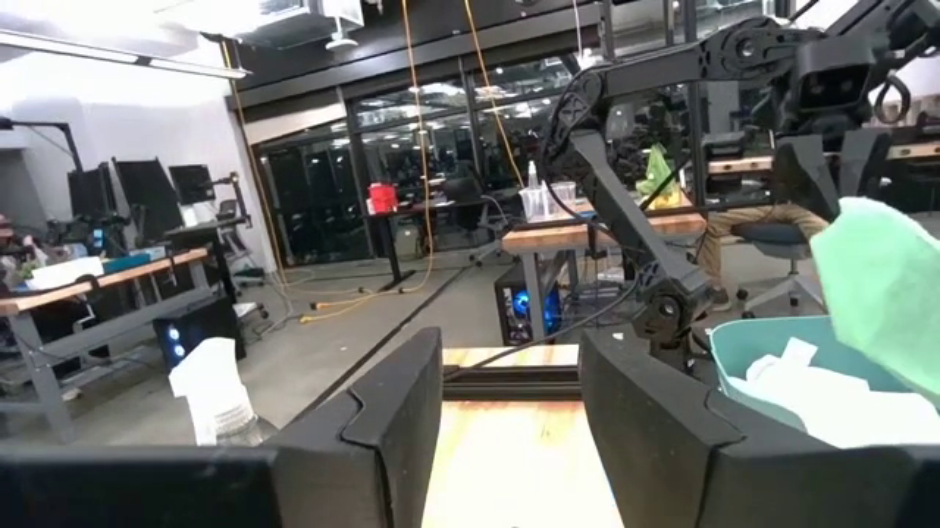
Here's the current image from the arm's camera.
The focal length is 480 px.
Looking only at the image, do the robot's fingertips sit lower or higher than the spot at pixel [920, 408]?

higher

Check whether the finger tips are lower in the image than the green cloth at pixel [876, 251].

yes

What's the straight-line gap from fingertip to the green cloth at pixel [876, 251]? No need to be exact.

13 inches

